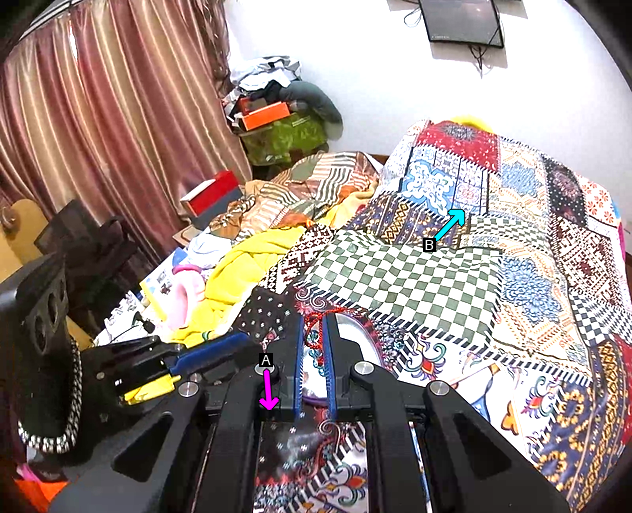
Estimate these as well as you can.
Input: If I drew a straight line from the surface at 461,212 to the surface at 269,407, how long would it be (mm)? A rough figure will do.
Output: 531
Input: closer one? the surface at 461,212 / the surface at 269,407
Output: surface at 269,407
